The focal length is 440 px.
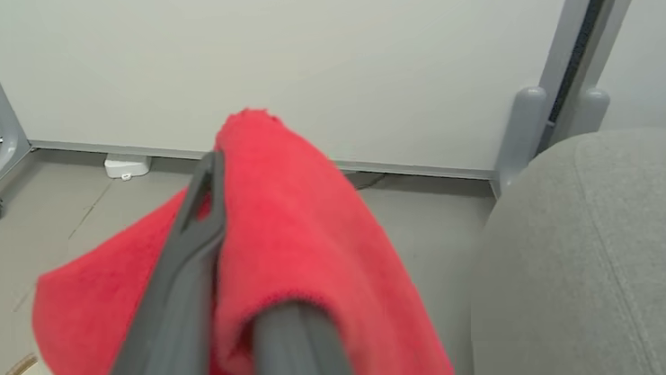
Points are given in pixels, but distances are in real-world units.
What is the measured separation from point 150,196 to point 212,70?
0.296 meters

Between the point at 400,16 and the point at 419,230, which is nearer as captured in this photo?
the point at 400,16

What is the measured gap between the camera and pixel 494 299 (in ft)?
1.487

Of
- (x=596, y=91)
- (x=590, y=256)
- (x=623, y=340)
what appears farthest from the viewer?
(x=596, y=91)

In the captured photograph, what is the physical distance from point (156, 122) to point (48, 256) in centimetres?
30.3

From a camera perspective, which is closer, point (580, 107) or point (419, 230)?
point (580, 107)

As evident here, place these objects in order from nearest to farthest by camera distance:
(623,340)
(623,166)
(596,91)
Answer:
(623,340) < (623,166) < (596,91)

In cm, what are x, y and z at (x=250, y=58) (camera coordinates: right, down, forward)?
(-12.8, -20.0, 66.0)

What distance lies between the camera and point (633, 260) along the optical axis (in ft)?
1.066

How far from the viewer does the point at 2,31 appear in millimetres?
641

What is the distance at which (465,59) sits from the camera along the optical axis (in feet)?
2.130

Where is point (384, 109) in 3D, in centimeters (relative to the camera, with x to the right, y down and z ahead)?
(7.7, -12.3, 71.2)

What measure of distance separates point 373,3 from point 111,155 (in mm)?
600

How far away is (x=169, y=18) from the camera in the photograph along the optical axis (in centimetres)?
61.8

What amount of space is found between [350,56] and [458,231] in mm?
346

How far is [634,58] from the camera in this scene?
2.089 ft

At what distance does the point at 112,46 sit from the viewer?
653 millimetres

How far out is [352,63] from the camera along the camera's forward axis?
2.166 feet

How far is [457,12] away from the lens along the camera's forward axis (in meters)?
0.602

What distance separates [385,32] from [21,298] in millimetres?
695

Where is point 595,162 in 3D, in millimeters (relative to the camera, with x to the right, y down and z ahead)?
(211, -22, 405)

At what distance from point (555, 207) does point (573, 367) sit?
0.130m

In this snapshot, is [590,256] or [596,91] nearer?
[590,256]
